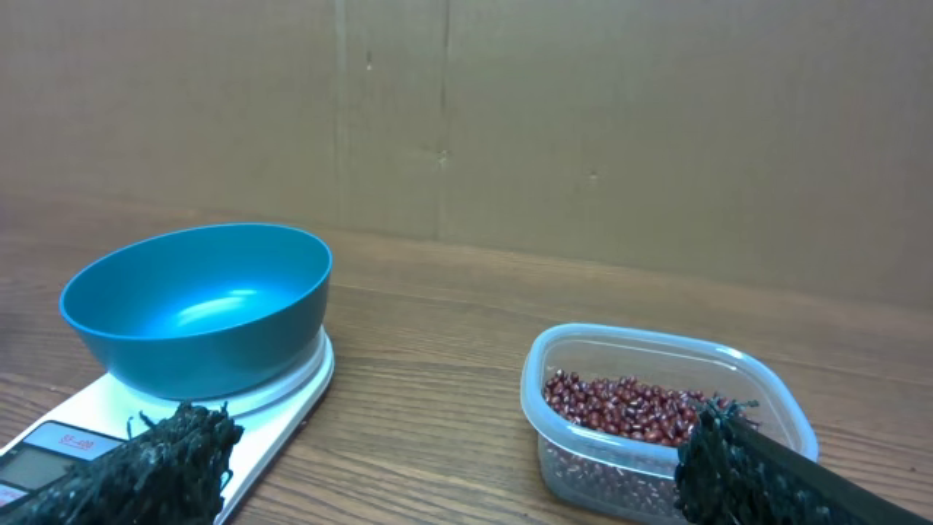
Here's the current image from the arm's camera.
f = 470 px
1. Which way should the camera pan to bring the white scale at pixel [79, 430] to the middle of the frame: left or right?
Left
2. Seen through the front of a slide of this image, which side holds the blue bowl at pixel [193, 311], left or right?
Left
